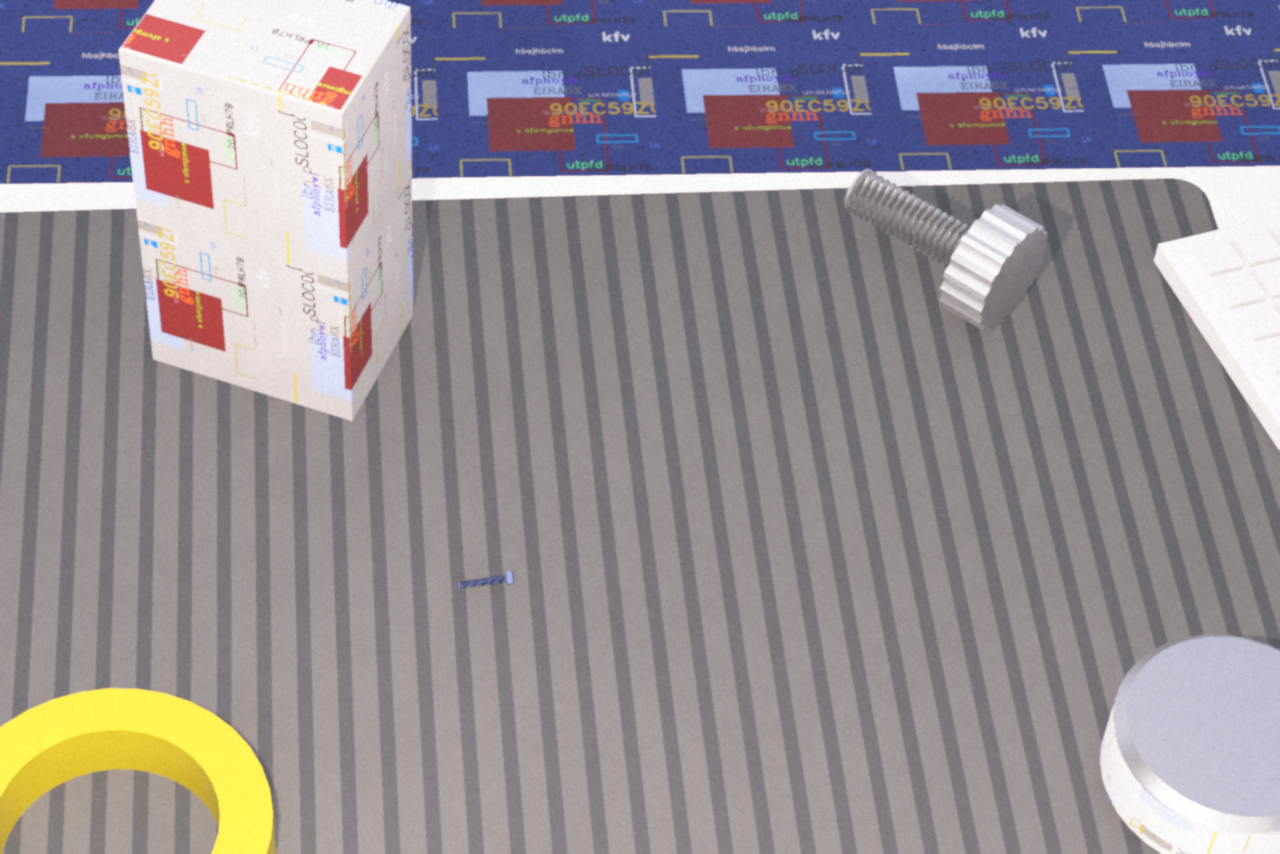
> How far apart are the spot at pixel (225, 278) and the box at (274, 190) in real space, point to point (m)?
0.060 metres
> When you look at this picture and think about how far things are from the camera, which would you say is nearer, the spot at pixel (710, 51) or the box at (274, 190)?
the box at (274, 190)
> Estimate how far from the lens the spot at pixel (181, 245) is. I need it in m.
1.078 metres
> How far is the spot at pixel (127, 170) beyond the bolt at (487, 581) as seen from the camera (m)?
1.200 metres
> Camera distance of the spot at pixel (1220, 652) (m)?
1.024 metres
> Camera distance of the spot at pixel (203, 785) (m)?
0.991 metres
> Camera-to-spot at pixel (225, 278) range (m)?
1.083 metres
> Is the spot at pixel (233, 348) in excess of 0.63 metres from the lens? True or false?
true
